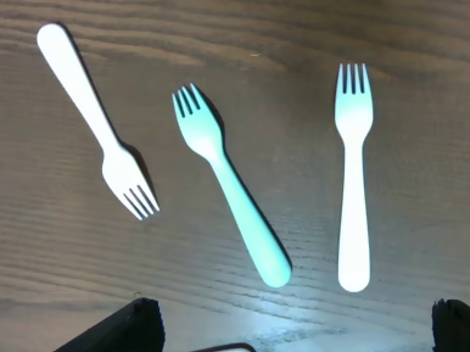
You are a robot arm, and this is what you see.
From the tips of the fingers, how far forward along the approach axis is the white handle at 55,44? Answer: approx. 0.233 metres
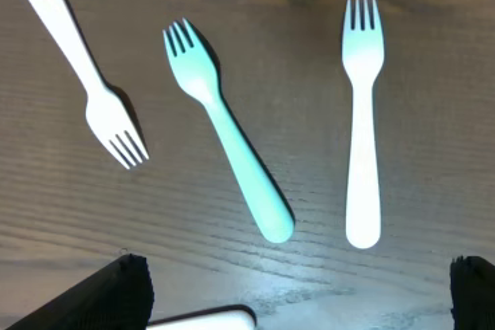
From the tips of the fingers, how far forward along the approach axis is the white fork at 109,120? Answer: approx. 0.187 metres
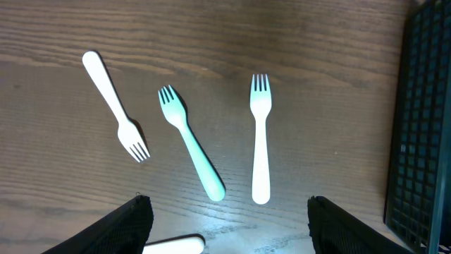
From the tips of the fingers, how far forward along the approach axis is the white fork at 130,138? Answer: approx. 0.183 metres
